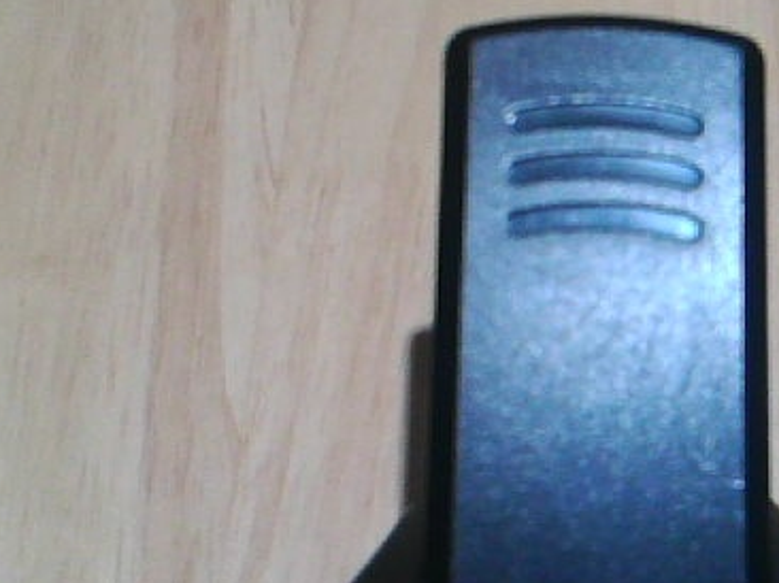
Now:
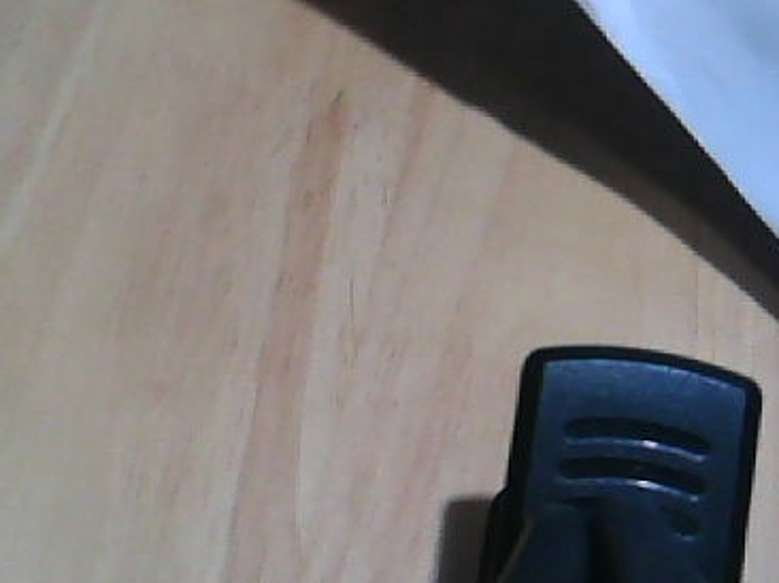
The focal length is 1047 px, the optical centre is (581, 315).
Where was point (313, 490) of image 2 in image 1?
[244, 357]
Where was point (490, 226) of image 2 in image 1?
[424, 34]
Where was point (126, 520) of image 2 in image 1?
[15, 418]
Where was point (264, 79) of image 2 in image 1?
out of view
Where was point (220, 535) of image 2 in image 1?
[134, 422]
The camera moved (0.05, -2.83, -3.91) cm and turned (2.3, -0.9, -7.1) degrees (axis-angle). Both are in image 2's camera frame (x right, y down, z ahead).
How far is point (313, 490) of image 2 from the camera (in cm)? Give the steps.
Same point in image 1: (244, 357)
Lens distortion: small
Corrected for the turn = (244, 357) rotated by (-2.3, 0.9, 7.1) degrees = (256, 358)
Disparity in y = 358 − 490 = -132 px
Pixels from centre = 358 − 315 = 43 px
Depth = (focal length × move down − pixels from centre × move ahead) / disparity = (1047 × (-2.83) − 43 × (-3.91)) / (-132) = (-2963.01 − (-168.13)) / (-132) = -2794.88 / (-132) = 21.2 cm
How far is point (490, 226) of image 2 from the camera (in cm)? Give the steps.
Same point in image 1: (424, 34)
Lens distortion: small
Corrected for the turn = (424, 34) rotated by (-2.3, 0.9, 7.1) degrees = (475, 63)
Disparity in y = 63 − 226 = -163 px
Pixels from centre = 63 − 315 = -252 px
Depth = (focal length × move down − pixels from centre × move ahead) / disparity = (1047 × (-2.83) − (-252) × (-3.91)) / (-163) = (-2963.01 − 985.32) / (-163) = -3948.33 / (-163) = 24.2 cm
